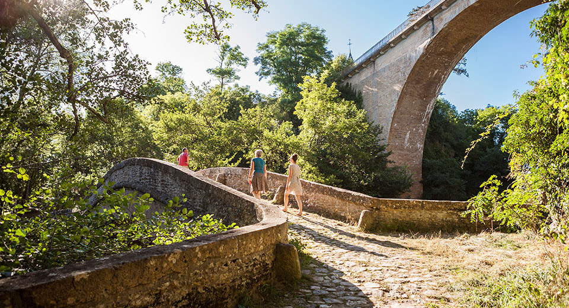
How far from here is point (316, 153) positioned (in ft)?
42.3

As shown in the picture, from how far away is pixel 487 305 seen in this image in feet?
8.02

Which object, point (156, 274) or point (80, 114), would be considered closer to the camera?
point (156, 274)

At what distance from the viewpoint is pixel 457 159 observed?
21.2 m

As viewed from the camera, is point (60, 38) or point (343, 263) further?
point (60, 38)

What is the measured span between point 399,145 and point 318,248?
528 inches

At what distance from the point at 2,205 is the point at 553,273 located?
5.45 meters

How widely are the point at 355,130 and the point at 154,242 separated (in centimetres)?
1099

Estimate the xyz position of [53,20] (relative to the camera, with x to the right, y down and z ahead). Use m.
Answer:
(-3.43, -1.99, 4.80)

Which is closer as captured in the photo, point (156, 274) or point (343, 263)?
point (156, 274)

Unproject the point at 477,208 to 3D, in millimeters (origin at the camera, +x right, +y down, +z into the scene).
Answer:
(2746, 772, 4590)

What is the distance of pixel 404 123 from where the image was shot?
55.0ft

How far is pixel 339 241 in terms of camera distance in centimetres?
551

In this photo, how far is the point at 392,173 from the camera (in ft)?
43.5

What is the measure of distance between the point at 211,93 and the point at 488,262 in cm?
1939

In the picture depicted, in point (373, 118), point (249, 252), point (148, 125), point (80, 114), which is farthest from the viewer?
point (148, 125)

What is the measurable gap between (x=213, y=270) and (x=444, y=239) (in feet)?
14.9

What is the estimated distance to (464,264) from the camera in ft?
12.4

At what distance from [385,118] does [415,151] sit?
2.45m

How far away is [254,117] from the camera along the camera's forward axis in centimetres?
1844

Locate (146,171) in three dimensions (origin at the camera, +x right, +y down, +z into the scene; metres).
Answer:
(-3.64, 0.46, 8.52)

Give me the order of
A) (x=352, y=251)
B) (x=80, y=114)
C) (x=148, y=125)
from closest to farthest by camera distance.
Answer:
(x=352, y=251) < (x=80, y=114) < (x=148, y=125)

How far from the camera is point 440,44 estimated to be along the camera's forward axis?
14.4 metres
